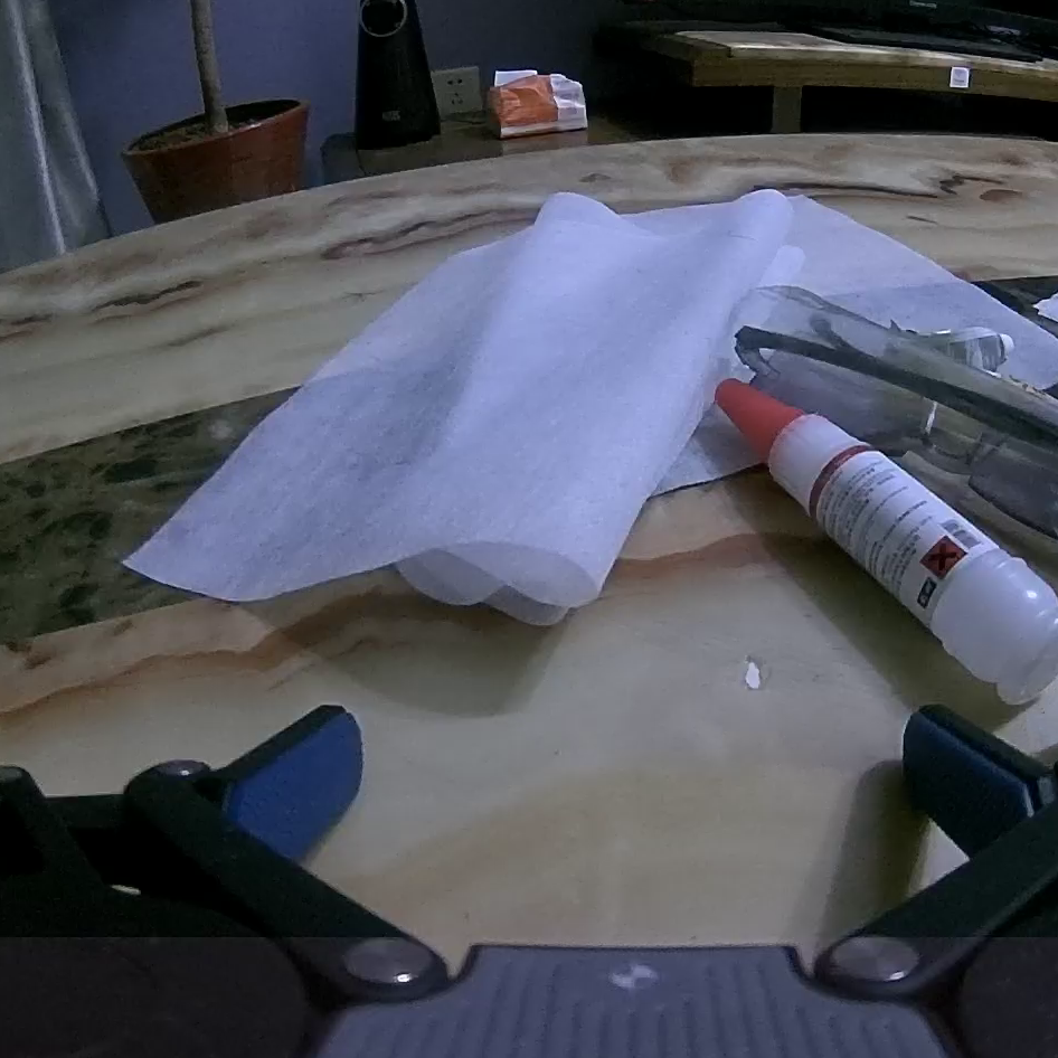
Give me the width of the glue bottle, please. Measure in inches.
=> 0.9 inches
